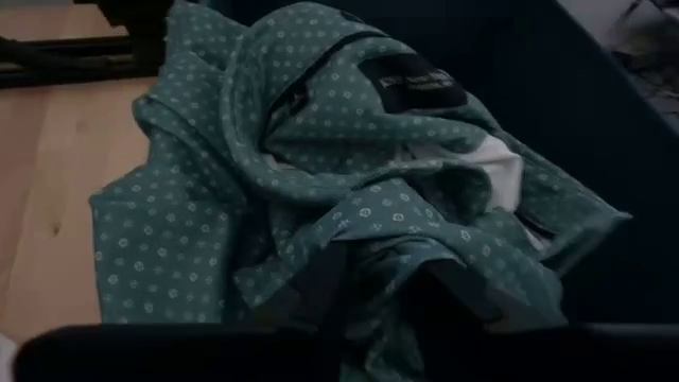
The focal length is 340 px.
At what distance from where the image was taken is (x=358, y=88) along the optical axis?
14.5 centimetres

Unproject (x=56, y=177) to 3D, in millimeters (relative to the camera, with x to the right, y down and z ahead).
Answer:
(-369, -19, 441)

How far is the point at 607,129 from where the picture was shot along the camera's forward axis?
0.799 ft

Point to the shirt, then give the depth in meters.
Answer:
[382,239], 0.102 meters

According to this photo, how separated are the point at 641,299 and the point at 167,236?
0.298 metres

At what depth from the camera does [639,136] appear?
227 mm

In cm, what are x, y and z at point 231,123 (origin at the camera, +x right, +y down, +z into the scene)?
(-4.5, -2.9, 14.1)

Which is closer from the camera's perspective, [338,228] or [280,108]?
[338,228]

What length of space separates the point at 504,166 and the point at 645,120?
0.513 ft

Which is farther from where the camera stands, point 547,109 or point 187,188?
point 547,109

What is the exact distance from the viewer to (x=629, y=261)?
240 millimetres

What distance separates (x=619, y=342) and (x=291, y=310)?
4.6cm

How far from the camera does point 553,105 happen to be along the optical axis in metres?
0.279

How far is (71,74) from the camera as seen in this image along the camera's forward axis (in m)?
0.504

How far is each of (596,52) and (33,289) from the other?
0.580 metres

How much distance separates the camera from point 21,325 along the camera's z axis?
1.177 ft

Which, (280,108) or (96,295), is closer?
(280,108)

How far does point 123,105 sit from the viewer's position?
50.3 centimetres
